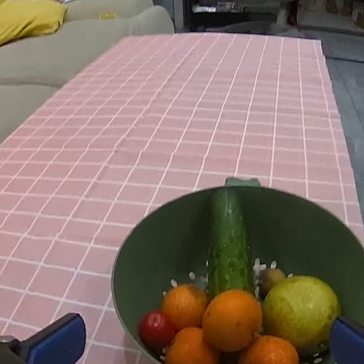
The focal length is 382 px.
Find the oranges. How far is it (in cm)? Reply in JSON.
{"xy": [232, 320], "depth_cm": 25.2}
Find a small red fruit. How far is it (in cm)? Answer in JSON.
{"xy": [156, 328], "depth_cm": 27.8}
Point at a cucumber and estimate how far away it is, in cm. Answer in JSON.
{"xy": [230, 247], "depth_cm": 31.2}
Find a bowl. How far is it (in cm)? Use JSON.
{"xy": [357, 287], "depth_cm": 28.0}
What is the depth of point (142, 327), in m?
0.279
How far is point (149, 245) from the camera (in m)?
0.328
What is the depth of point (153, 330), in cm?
27.7
